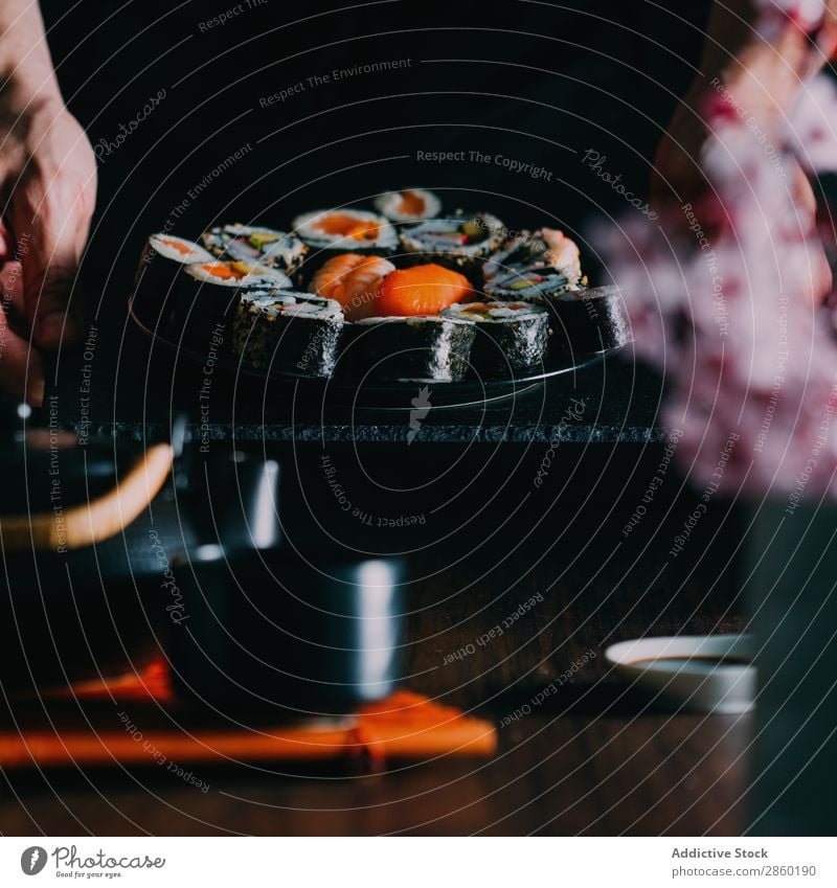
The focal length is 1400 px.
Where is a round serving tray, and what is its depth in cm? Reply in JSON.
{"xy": [376, 387], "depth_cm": 56.0}
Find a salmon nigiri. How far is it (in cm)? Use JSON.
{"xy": [421, 291], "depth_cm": 61.7}
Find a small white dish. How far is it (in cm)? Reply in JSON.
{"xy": [692, 669], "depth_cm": 53.8}
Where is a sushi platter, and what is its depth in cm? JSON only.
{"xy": [382, 302], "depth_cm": 60.7}
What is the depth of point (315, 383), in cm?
57.0
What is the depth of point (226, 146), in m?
0.684
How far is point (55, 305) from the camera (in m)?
0.595
